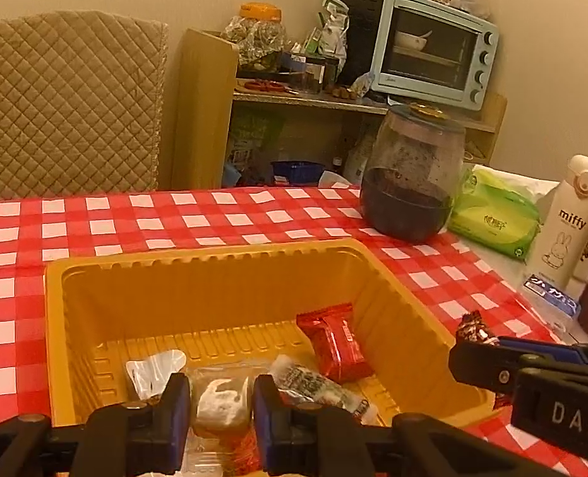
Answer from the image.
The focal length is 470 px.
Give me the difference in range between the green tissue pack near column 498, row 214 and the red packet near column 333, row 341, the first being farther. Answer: 30 cm.
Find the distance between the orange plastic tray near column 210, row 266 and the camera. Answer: 37 cm.
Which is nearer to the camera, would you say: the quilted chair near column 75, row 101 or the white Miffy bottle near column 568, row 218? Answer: The white Miffy bottle.
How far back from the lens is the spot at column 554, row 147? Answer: 119 cm.
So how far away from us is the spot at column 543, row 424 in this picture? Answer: 12 cm.
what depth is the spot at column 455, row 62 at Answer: 132 cm.
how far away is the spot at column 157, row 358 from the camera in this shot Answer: 30 cm.
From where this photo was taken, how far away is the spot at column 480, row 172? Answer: 66 cm.
